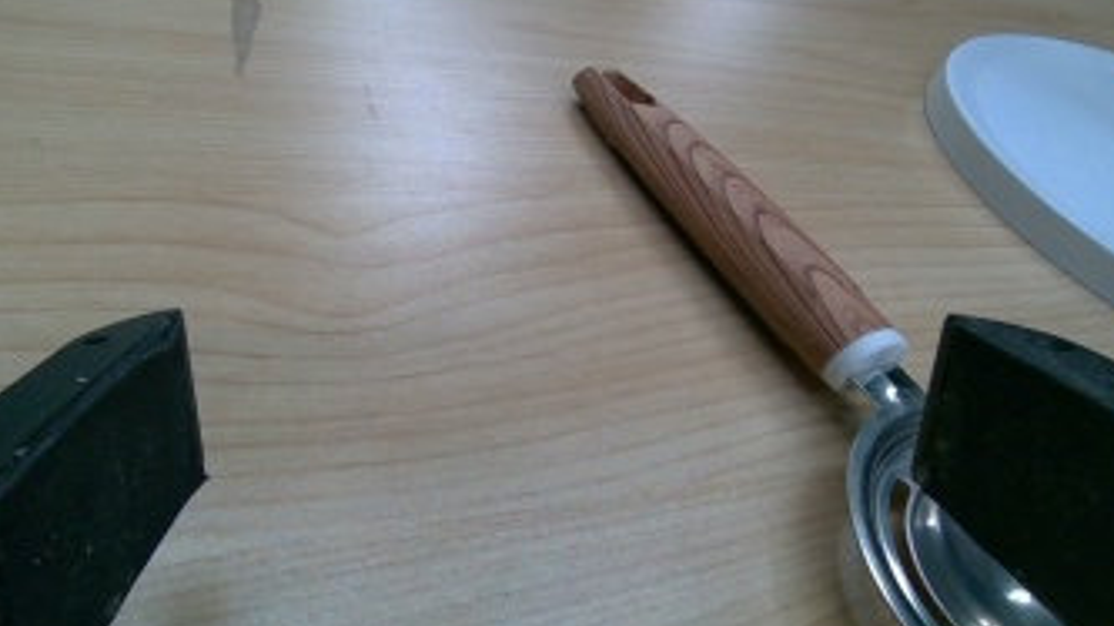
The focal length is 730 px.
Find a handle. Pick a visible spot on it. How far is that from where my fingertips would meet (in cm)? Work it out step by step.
Where the fingertips would meet: at (544, 373), depth: about 11.4 cm
Handle: at (807, 299), depth: about 16.0 cm
Forward = object depth - fingertip depth = 16.0 - 11.4 = 4.6 cm
Right of the fingertips: about 6.2 cm
Down from the fingertips: about -1.3 cm
Total distance = sqrt(forward^2 + right^2 + down^2) = sqrt(4.6^2 + 6.2^2 + (-1.3)^2) = 7.8 cm
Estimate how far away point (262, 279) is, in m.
0.15
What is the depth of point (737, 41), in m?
0.28
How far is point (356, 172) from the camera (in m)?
0.18
